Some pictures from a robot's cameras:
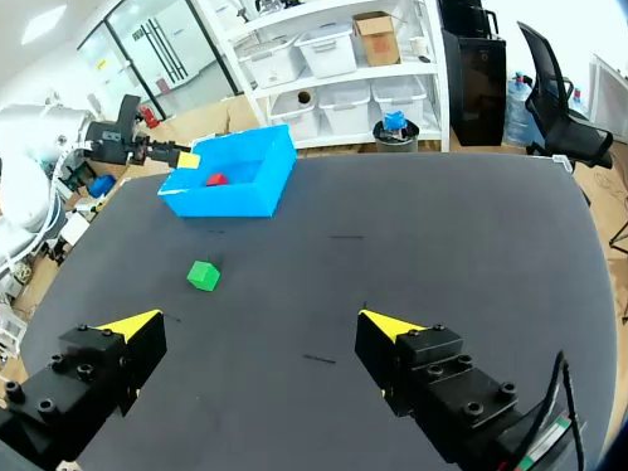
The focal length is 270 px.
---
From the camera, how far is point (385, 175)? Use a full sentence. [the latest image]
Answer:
The estimated depth of point (385, 175) from the camera is 16.0 inches.
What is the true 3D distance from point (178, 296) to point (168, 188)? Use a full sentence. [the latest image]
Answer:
Measured point to point, point (178, 296) and point (168, 188) are 8.7 inches apart.
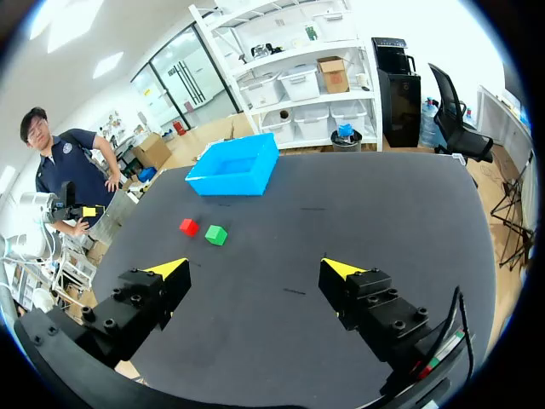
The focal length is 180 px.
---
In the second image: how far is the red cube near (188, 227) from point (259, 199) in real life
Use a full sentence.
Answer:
Point (259, 199) and the red cube near (188, 227) sit about 7.2 inches from each other.
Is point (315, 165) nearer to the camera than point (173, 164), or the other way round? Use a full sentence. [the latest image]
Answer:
Between point (173, 164) and point (315, 165), the one that comes first in depth is point (315, 165).
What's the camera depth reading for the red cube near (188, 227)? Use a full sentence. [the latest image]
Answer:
The camera is separated from the red cube near (188, 227) by 15.9 inches.
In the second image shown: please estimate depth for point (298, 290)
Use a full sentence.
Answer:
From where the picture was taken, point (298, 290) is about 9.7 inches away.
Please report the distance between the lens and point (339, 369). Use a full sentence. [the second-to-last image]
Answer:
Point (339, 369) lies at roughly 9.7 inches from the camera.
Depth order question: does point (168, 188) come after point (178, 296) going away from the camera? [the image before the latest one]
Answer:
Yes.
